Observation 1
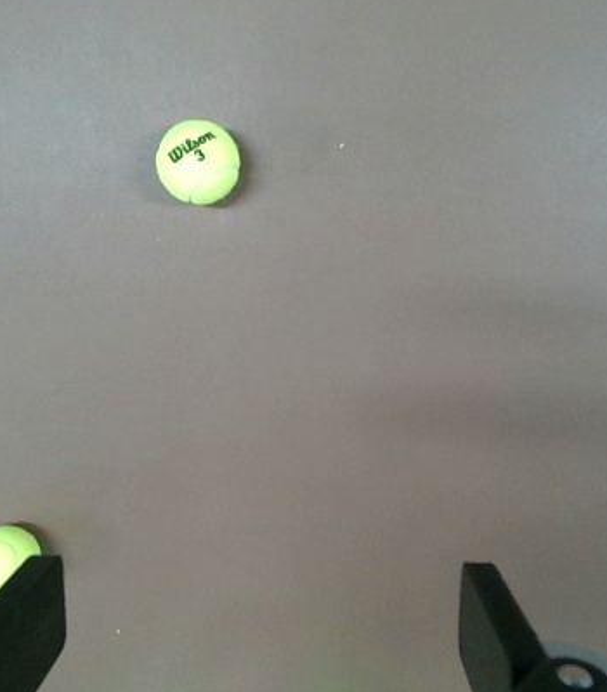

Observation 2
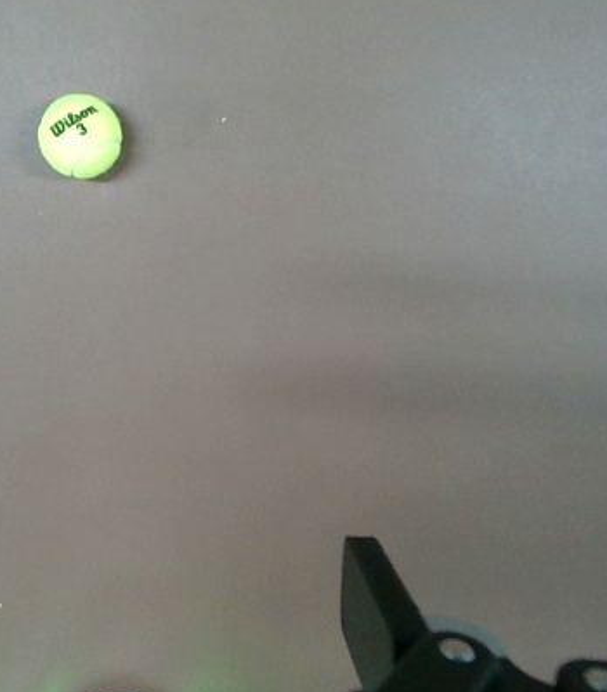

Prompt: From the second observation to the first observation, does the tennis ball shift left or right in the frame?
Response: Right.

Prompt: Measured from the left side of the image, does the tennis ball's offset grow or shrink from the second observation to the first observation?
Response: Grow.

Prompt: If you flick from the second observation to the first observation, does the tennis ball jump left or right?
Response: Right.

